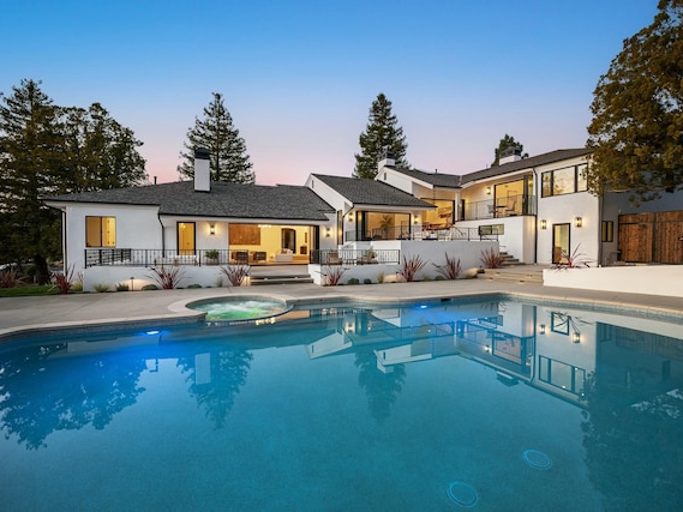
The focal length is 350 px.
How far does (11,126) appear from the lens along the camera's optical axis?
82.9 feet

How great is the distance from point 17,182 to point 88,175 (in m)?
3.95

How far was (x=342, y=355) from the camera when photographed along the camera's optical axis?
24.0 ft

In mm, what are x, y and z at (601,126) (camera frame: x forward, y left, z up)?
(13297, -10041, 4988)

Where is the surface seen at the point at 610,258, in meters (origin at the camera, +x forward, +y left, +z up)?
(16.82, -13.12, -0.12)

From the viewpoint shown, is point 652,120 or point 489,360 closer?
point 489,360

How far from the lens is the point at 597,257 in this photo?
16880 mm

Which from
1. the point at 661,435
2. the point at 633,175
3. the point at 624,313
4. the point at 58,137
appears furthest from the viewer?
the point at 58,137

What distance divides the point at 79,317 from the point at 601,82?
19.2 m

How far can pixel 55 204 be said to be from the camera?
16008 millimetres

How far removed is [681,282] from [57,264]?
124 ft

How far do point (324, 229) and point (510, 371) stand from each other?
15.3m

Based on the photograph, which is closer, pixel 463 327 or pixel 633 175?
pixel 463 327

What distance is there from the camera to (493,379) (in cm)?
589

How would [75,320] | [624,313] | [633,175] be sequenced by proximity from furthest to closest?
[633,175] > [624,313] > [75,320]

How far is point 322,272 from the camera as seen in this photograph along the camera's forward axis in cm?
1500

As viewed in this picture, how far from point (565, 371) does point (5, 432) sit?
8.36 meters

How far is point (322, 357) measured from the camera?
23.5 feet

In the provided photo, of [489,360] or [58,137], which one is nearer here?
[489,360]

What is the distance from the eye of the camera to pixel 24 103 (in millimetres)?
25806

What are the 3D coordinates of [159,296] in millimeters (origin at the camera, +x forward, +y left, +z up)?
(11881, 6110, -1373)

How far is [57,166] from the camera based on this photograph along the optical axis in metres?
24.5

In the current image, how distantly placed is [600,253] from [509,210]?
551 cm
